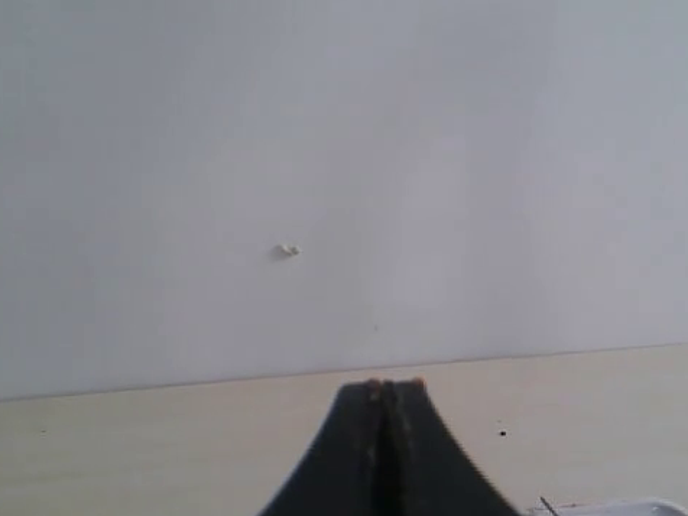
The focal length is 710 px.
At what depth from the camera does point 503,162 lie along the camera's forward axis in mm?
624

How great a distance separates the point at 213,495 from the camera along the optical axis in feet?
1.71

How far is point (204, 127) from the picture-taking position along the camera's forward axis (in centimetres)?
55.2

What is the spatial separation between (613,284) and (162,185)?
449mm

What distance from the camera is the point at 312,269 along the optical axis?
62.8cm

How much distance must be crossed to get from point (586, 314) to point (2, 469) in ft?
1.77

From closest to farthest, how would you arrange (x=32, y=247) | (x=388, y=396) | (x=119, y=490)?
(x=388, y=396) → (x=119, y=490) → (x=32, y=247)

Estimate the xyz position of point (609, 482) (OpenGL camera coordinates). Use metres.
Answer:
(0.207, -0.175, -0.555)

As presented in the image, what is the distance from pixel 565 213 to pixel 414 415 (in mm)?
599

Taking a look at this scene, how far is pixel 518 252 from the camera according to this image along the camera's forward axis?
0.67m

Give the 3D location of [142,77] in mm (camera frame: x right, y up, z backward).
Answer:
(-147, 132, -526)

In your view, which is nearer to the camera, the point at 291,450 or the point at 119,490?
the point at 119,490

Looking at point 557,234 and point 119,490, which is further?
point 557,234

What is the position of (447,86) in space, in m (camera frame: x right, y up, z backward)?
(0.085, 0.142, -0.580)

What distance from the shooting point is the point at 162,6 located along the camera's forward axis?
1.661 ft

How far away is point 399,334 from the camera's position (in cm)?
67.9

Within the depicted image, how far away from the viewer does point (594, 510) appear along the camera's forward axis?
0.51m

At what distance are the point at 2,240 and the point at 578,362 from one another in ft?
1.77

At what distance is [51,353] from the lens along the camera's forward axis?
604 mm

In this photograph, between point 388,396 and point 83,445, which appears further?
point 83,445

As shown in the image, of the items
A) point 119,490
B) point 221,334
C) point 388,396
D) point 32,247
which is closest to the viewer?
point 388,396

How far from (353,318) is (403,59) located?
0.782ft

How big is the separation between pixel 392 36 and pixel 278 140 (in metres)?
0.12
